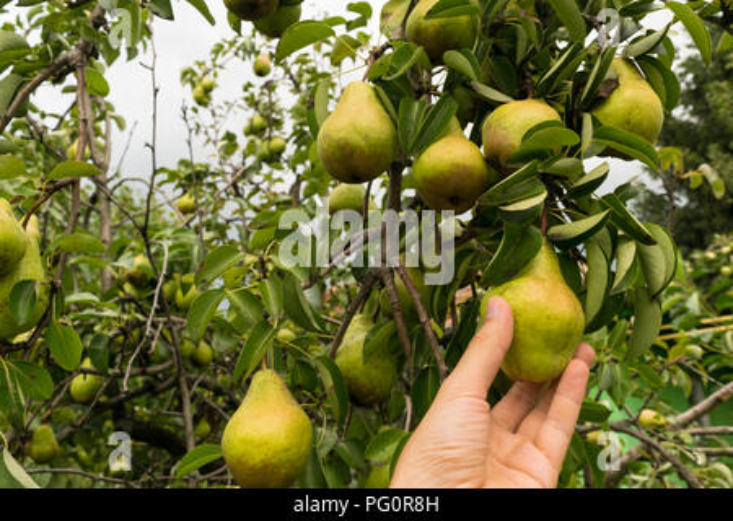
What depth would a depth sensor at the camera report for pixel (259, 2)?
691 mm.

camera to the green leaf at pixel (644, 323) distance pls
602 mm.

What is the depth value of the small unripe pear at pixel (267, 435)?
629 mm.

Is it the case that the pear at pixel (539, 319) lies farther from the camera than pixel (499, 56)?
No.

